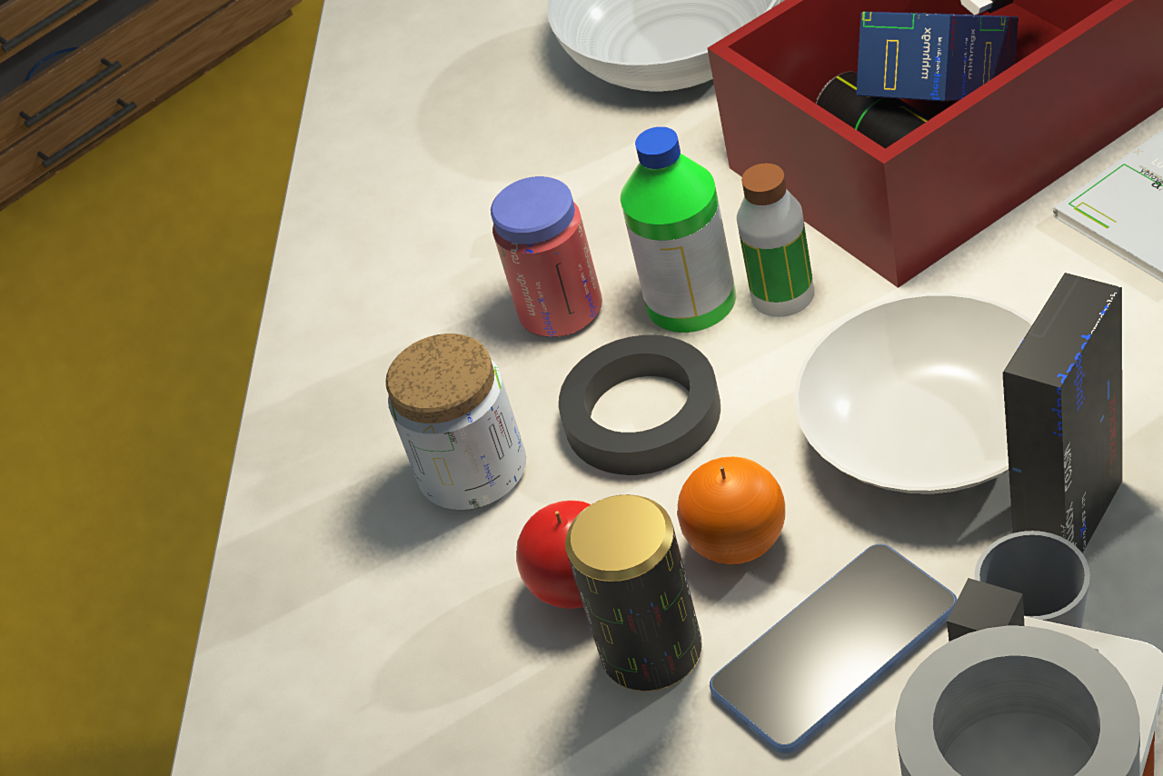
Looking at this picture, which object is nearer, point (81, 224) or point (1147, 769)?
point (1147, 769)

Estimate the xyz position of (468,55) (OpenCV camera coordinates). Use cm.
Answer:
(-10.0, -29.3, 177.1)

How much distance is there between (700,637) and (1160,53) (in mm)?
593

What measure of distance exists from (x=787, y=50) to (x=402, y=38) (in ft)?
1.363

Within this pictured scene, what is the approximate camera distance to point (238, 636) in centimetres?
136.3

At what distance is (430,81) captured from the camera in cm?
175.7

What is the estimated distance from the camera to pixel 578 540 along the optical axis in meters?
1.202

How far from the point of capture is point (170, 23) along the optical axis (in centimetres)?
302.4

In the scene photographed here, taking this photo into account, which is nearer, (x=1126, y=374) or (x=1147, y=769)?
(x=1147, y=769)

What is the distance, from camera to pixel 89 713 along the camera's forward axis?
2.395 metres

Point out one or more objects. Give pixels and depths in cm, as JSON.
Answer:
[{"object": "bottle", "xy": [677, 236], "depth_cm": 141.2}, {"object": "bowl", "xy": [649, 37], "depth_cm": 173.1}]

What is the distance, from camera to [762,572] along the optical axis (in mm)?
1314

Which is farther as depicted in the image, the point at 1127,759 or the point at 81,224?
the point at 81,224

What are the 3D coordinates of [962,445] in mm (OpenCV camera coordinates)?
(256, 39, 1349)

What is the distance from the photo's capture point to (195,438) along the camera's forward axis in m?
2.684

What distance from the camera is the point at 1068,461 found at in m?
1.190

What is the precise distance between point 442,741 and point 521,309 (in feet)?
1.179

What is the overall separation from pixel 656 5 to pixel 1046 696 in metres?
0.930
